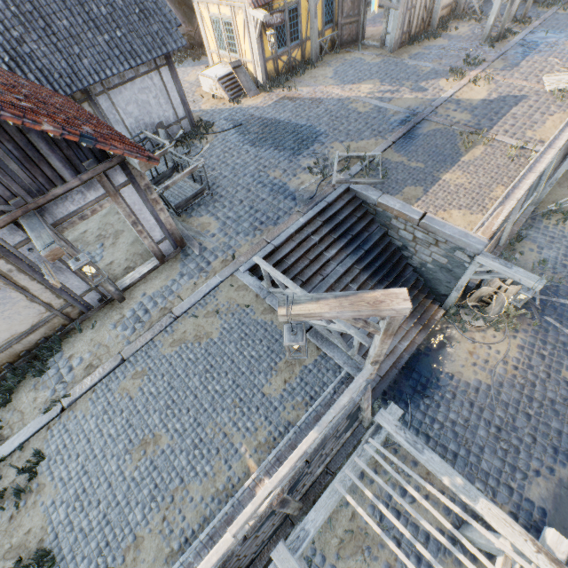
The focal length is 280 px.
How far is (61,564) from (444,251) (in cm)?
1040

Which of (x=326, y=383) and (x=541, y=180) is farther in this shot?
(x=541, y=180)

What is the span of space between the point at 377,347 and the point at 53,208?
6448 mm

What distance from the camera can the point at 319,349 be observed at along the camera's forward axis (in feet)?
20.0

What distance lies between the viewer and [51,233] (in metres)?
4.69

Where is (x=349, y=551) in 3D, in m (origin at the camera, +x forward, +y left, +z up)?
(6.68, -1.53, -6.29)

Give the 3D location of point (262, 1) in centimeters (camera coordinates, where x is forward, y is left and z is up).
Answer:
(1112, 85, 1107)

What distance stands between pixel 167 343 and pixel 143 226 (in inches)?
114

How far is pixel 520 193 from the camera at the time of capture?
7.86 metres

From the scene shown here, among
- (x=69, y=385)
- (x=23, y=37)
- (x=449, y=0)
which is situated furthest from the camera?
(x=449, y=0)

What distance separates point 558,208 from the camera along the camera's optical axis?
1129 centimetres

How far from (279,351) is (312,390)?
108 cm

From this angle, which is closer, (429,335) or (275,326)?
(275,326)

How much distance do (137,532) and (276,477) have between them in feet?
9.35

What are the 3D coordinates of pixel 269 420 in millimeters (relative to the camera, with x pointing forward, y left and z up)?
(5438, 280, -2608)

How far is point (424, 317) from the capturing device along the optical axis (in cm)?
934

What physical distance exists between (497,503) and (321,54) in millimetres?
19435

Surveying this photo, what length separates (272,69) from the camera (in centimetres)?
1348

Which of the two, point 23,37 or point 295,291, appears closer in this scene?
point 295,291

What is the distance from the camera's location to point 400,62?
44.6 ft

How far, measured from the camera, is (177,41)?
920cm

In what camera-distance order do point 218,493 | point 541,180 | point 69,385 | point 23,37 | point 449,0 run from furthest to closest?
point 449,0 → point 541,180 → point 23,37 → point 69,385 → point 218,493

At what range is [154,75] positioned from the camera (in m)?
10.0
